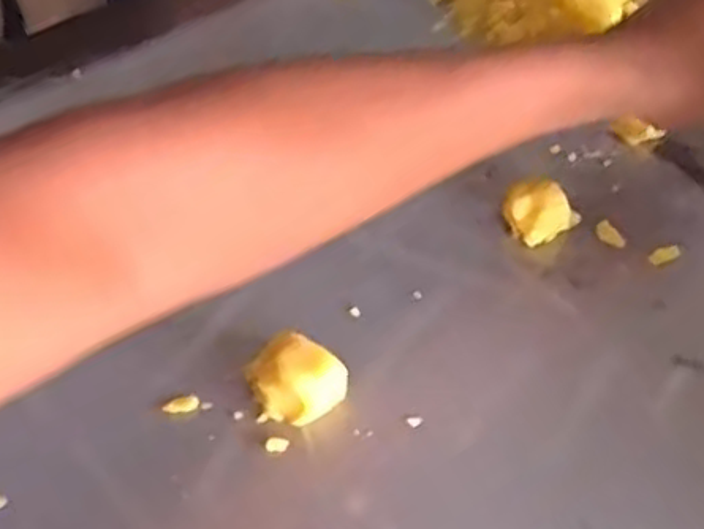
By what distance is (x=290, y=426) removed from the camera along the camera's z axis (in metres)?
0.39

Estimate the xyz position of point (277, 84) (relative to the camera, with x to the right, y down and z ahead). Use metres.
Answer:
(-0.025, -0.061, 0.322)

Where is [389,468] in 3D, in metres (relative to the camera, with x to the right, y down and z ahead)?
(0.015, 0.081, 0.374)

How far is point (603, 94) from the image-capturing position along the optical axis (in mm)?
412

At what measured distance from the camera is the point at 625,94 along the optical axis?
1.377 feet

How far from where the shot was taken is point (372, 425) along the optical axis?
38.8cm

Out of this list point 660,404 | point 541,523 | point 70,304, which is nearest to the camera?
point 70,304

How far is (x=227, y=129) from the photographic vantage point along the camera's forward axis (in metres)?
0.30

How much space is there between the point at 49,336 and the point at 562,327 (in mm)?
241

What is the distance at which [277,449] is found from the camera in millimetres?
380

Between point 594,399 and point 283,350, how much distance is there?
13.3 cm

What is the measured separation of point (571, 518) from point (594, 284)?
12.5 cm

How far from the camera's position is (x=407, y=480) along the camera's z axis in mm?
370

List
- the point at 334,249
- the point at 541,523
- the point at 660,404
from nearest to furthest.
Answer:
the point at 541,523 < the point at 660,404 < the point at 334,249

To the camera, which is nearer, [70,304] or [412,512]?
[70,304]

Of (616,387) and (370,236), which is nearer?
(616,387)

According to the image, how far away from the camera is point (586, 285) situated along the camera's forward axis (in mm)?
445

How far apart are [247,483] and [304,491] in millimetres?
23

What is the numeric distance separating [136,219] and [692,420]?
0.818 ft

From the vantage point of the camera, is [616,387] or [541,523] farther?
[616,387]

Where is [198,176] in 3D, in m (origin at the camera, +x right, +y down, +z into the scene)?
(-0.048, -0.027, 0.293)

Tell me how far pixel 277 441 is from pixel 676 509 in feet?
0.52

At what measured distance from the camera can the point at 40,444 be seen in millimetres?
368
